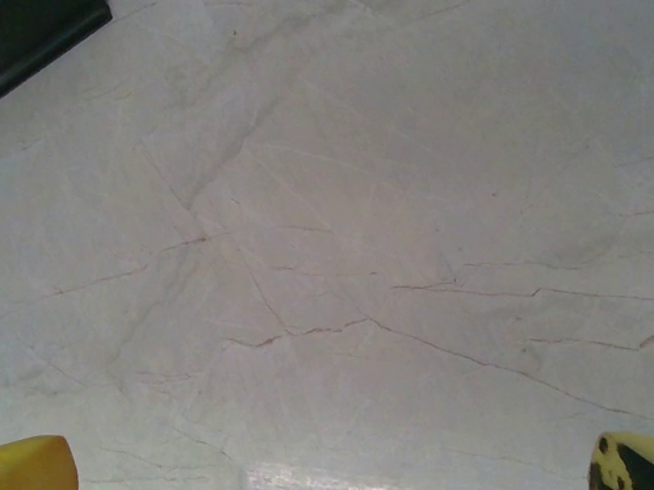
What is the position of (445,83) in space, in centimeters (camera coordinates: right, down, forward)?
(4.2, -5.7, 18.5)

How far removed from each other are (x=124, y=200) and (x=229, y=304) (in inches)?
3.00

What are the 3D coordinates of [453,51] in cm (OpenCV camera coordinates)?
(4.4, -6.8, 18.4)

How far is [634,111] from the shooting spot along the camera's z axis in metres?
0.16

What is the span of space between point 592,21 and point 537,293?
0.290 ft

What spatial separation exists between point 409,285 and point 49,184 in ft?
0.65

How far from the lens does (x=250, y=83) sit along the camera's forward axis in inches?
8.57

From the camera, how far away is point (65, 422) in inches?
10.46

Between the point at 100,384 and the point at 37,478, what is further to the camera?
the point at 100,384

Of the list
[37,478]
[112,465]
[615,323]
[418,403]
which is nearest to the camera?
[37,478]

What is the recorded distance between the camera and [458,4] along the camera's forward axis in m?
0.18

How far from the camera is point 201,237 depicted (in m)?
0.23

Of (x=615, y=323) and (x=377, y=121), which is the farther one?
(x=377, y=121)

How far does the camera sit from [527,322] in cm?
17.3

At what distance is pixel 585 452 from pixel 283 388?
0.371ft

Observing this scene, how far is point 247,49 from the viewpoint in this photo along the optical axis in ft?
0.72

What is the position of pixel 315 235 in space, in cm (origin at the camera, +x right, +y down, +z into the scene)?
(-0.4, -0.3, 20.6)

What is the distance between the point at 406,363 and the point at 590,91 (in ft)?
0.36

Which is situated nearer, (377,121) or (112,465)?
(377,121)

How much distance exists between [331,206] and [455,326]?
6.5 centimetres

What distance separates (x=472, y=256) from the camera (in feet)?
0.59

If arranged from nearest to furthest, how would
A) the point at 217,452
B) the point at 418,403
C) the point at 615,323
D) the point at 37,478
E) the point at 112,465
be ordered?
the point at 37,478
the point at 615,323
the point at 418,403
the point at 217,452
the point at 112,465

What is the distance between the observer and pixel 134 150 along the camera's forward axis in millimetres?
244
